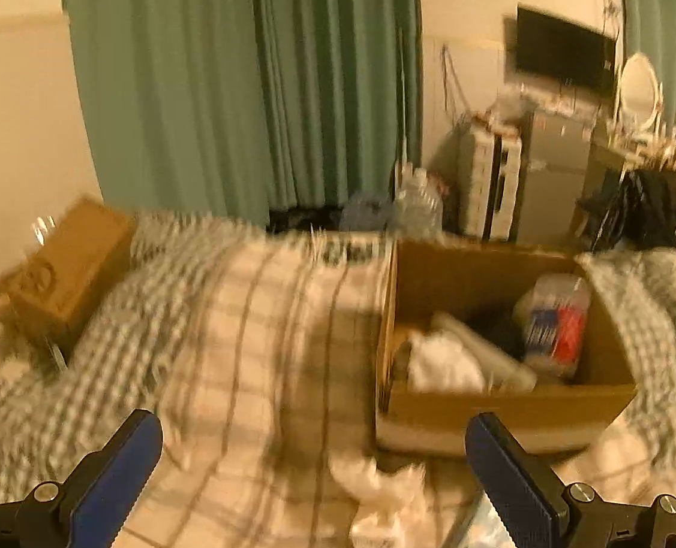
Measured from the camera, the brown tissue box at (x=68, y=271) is 0.378 m away.
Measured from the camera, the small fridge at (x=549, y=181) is 1.741 m away.
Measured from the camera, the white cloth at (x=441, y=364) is 0.304 m away.
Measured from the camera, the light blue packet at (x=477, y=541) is 0.203 m away.
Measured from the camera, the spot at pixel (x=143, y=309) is 0.389 m away.
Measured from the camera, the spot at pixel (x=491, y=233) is 1.923 m away.
